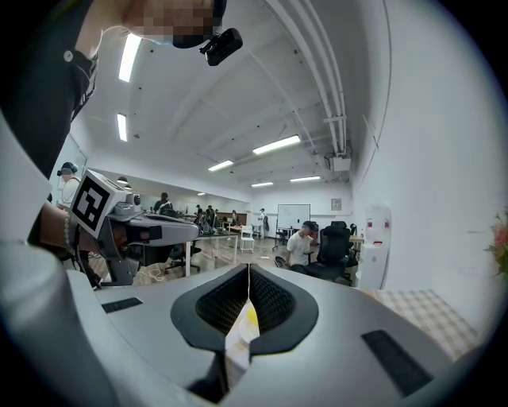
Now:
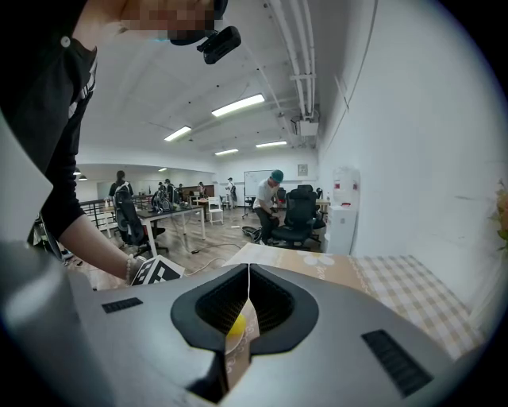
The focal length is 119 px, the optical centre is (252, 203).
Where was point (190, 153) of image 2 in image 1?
[229, 183]
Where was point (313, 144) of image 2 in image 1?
[346, 178]
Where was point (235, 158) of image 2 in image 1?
[269, 191]
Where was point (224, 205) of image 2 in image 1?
[254, 234]
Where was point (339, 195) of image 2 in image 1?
[371, 233]
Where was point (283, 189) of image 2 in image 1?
[316, 223]
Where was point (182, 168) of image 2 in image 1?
[220, 195]
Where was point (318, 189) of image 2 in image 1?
[352, 225]
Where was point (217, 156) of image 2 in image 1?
[253, 188]
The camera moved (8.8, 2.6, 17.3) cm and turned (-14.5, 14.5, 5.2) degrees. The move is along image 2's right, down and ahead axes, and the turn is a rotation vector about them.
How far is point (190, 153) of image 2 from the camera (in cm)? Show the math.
Same point in image 1: (229, 183)
Lens distortion: too large to triangulate
Depth by eye ≈ 481.6 cm
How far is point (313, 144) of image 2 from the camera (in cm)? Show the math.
Same point in image 1: (346, 178)
Lens distortion: too large to triangulate
Depth by eye ≈ 465.3 cm
